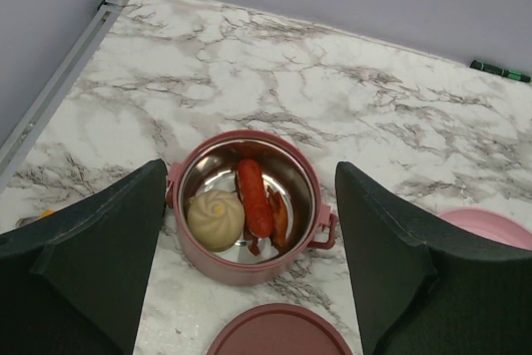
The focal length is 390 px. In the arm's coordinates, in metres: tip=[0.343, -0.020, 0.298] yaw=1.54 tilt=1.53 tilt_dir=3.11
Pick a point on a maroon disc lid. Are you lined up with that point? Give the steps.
Maroon disc lid: at (275, 329)
Going straight down, the gripper lands at: (210, 320)
Error right in the image ~ 0.061 m
Error up in the image ~ -0.007 m
Image right, in the arm's axes = (cos(yaw), sin(yaw)) = (cos(1.54), sin(1.54)) = (0.031, 1.000)
Image up, in the arm's axes = (-sin(yaw), cos(yaw)) = (-1.000, 0.031)
Move = error right * image right + error up * image up = 0.061 * (0.031, 1.000) + (-0.007) * (-1.000, 0.031) = (0.009, 0.061) m
Target = tip + move = (0.343, -0.020) + (0.009, 0.061) = (0.352, 0.041) m
Length of the move = sqrt(0.009**2 + 0.061**2) = 0.062 m
Lined up (within 0.02 m)? 0.062 >= 0.02, so no
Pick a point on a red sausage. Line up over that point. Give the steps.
Red sausage: at (258, 214)
Going straight down, the gripper lands at: (210, 320)
Error right in the image ~ 0.039 m
Error up in the image ~ 0.093 m
Image right, in the arm's axes = (cos(yaw), sin(yaw)) = (cos(1.54), sin(1.54)) = (0.031, 1.000)
Image up, in the arm's axes = (-sin(yaw), cos(yaw)) = (-1.000, 0.031)
Move = error right * image right + error up * image up = 0.039 * (0.031, 1.000) + 0.093 * (-1.000, 0.031) = (-0.092, 0.042) m
Target = tip + move = (0.343, -0.020) + (-0.092, 0.042) = (0.251, 0.022) m
Length of the move = sqrt((-0.092)**2 + 0.042**2) = 0.101 m
Lined up to begin with (within 0.02 m)? 0.101 >= 0.02, so no
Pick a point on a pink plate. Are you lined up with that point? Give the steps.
Pink plate: at (481, 222)
Going straight down, the gripper lands at: (210, 320)
Error right in the image ~ 0.310 m
Error up in the image ~ 0.112 m
Image right, in the arm's axes = (cos(yaw), sin(yaw)) = (cos(1.54), sin(1.54)) = (0.031, 1.000)
Image up, in the arm's axes = (-sin(yaw), cos(yaw)) = (-1.000, 0.031)
Move = error right * image right + error up * image up = 0.310 * (0.031, 1.000) + 0.112 * (-1.000, 0.031) = (-0.102, 0.313) m
Target = tip + move = (0.343, -0.020) + (-0.102, 0.313) = (0.241, 0.293) m
Length of the move = sqrt((-0.102)**2 + 0.313**2) = 0.329 m
Lined up (within 0.02 m)? 0.329 >= 0.02, so no
